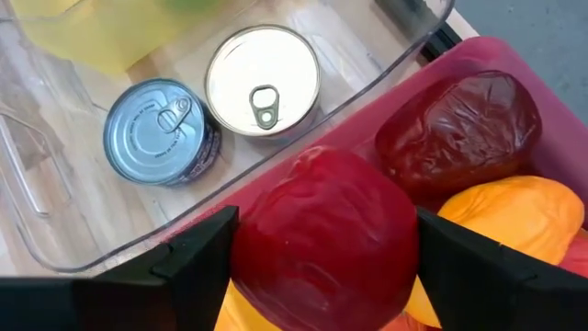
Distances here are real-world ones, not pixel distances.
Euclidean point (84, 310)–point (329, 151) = 72 millimetres
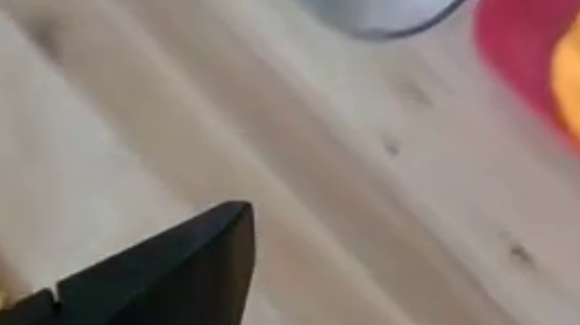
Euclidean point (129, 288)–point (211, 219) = 23 millimetres
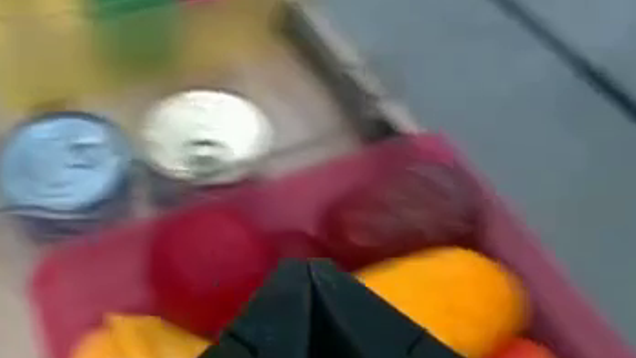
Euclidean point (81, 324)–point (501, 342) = 211 millimetres
